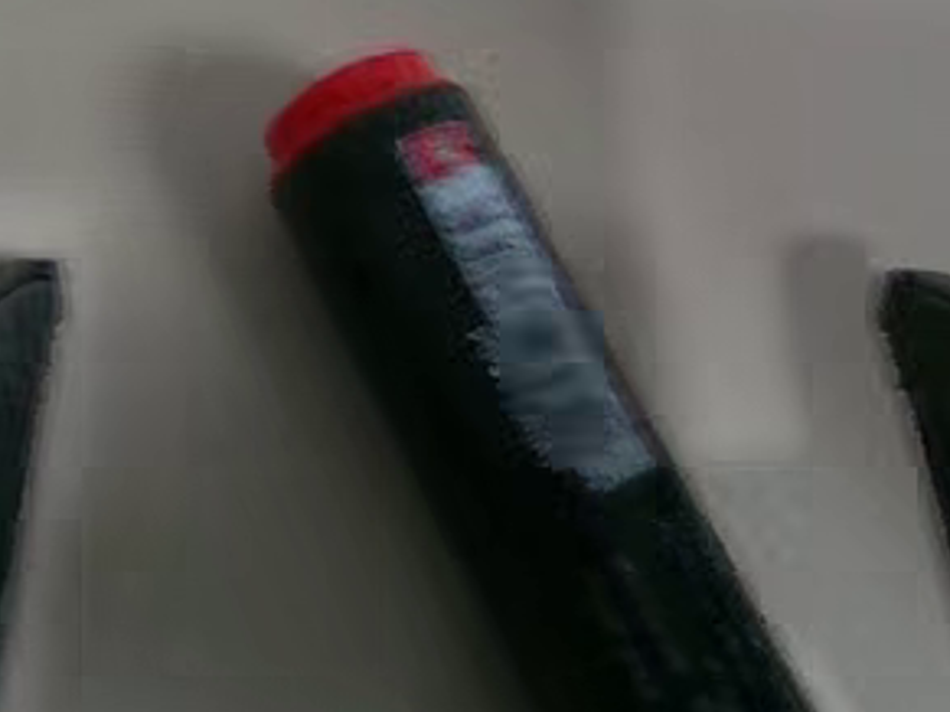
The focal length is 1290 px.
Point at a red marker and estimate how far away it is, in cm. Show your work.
Pixel: (572, 468)
Edges: (494, 617), (696, 504)
Size in the image = √((696 - 494)² + (617 - 504)²) = 231 px
Real size ≈ 1.7 cm
Depth = focal length × real size / size in the image = 1290 × 1.7 / 231 = 9.5 cm
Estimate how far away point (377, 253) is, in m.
0.098
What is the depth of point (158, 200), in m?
0.110
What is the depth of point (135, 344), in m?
0.105
